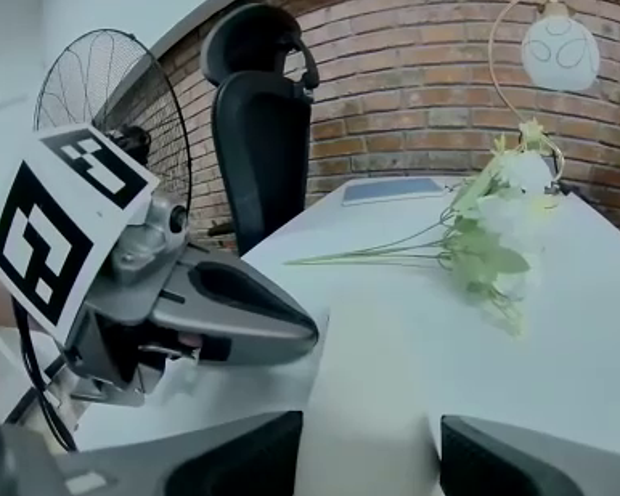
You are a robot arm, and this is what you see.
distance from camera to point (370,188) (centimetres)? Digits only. 57.6
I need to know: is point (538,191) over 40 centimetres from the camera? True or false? False
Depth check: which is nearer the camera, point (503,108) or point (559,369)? point (559,369)
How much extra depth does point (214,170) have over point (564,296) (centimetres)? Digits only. 100.6
